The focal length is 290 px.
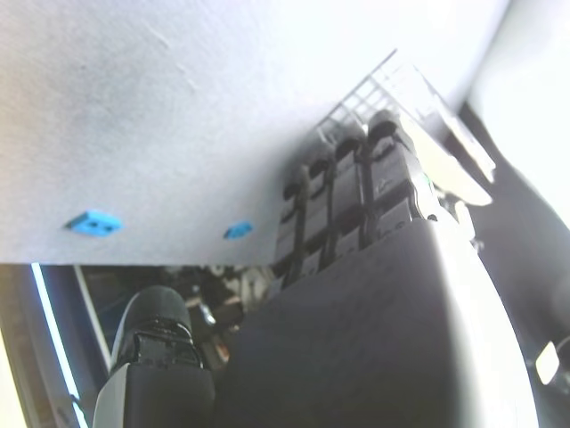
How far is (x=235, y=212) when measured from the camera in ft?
1.52

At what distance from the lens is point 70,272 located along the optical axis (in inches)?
22.54

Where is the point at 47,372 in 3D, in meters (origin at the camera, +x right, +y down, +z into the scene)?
(-0.396, 0.222, 0.440)

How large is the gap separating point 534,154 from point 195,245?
61.1 cm

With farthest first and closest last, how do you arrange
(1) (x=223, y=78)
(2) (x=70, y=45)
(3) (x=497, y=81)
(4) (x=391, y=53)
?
1. (3) (x=497, y=81)
2. (4) (x=391, y=53)
3. (1) (x=223, y=78)
4. (2) (x=70, y=45)

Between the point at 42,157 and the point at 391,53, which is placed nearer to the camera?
the point at 42,157

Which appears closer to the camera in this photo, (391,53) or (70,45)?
(70,45)

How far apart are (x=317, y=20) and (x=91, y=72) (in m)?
0.17

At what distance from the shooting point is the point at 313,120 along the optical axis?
14.00 inches

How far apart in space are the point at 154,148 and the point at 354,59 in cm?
21.4

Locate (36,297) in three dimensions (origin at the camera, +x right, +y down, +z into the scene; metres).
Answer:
(-0.458, 0.119, 0.490)

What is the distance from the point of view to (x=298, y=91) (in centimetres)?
29.8

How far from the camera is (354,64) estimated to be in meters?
0.31

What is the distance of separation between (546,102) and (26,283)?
879mm

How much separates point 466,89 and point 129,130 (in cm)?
56.0

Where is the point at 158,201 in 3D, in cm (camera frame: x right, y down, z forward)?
(-16.7, -3.0, 33.6)

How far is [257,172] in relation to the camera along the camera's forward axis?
1.286 ft

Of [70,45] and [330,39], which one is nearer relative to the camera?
[70,45]

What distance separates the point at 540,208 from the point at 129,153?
699mm

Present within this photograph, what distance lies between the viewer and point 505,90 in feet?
1.54

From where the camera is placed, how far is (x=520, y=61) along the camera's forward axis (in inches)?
16.27

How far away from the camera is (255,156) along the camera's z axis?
1.172ft

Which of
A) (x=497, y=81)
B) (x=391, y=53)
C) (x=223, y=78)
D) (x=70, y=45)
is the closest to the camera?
(x=70, y=45)
